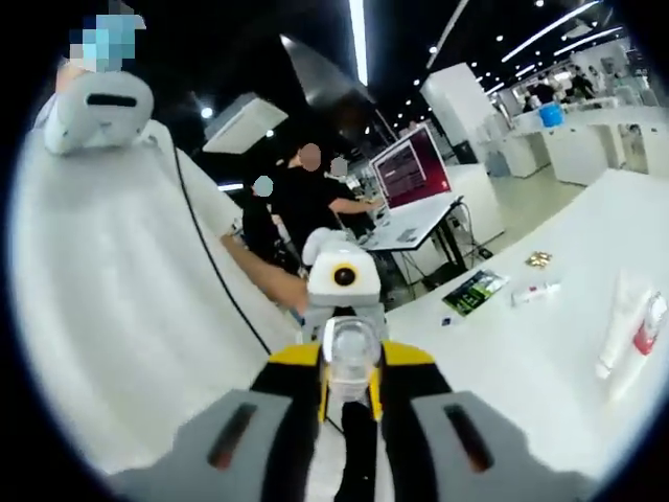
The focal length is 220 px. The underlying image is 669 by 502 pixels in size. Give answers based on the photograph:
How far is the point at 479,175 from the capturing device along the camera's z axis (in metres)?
1.721

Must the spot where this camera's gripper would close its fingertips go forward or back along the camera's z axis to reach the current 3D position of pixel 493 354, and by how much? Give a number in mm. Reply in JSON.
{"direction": "forward", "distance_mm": 167}

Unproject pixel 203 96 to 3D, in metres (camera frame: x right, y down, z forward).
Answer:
(-1.602, -1.626, 1.576)

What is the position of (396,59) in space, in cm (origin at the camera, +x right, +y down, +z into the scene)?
(83.2, -328.3, 275.9)

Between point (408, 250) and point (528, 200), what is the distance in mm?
2689

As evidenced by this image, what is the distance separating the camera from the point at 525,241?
49.8 cm

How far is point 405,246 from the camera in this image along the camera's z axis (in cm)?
55.1

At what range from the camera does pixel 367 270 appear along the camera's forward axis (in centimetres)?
21.6

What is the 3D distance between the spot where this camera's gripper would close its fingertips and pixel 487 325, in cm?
37.5

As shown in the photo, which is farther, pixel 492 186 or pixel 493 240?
pixel 492 186

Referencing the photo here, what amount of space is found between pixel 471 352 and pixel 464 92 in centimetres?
497.8

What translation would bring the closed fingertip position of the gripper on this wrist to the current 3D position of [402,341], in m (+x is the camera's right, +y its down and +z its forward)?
(0.117, 0.176, 0.353)

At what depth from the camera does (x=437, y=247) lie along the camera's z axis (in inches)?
79.91

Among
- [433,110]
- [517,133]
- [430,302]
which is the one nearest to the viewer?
[430,302]

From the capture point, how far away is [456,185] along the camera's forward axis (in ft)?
5.844

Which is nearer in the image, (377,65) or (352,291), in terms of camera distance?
(352,291)

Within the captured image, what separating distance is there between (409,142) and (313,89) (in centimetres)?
40.4

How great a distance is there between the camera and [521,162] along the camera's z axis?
101.91 inches

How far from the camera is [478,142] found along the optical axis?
3.571 metres

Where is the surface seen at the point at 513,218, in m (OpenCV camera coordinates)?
(1.873, -0.309, 1.976)

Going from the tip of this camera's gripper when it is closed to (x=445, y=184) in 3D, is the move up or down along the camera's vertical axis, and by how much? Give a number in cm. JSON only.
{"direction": "up", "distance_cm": 24.2}

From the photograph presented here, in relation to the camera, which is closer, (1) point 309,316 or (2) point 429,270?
(1) point 309,316

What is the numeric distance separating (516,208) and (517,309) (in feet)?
8.281

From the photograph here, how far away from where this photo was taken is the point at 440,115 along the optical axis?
4.088 m

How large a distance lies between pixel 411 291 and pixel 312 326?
6.163 ft

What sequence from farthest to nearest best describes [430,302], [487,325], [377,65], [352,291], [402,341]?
[377,65], [430,302], [402,341], [487,325], [352,291]

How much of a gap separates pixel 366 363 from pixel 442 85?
5.051 metres
